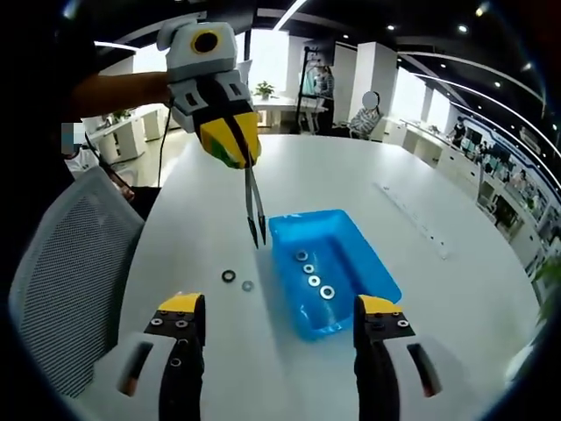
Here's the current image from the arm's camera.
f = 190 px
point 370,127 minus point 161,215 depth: 151 centimeters
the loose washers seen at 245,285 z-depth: 23 centimeters
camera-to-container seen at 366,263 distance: 23 centimeters
